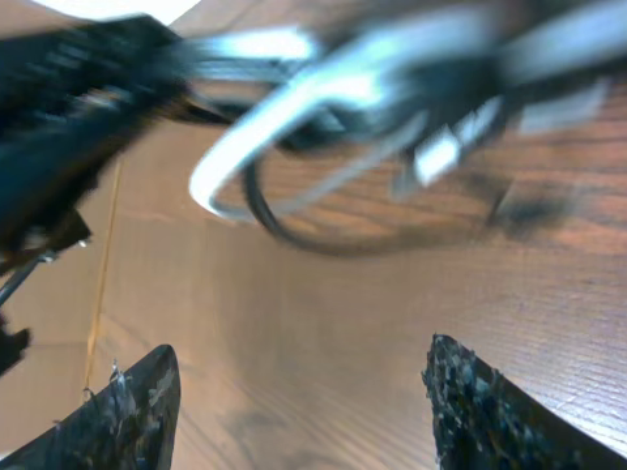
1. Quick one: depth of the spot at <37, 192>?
8.3 centimeters.
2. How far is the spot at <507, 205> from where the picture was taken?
27.2 centimeters.
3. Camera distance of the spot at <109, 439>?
6.7 centimeters.
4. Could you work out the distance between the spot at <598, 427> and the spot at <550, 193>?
12.8 centimeters.
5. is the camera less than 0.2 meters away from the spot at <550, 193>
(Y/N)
N.
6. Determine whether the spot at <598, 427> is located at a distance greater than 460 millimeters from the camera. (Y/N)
N.
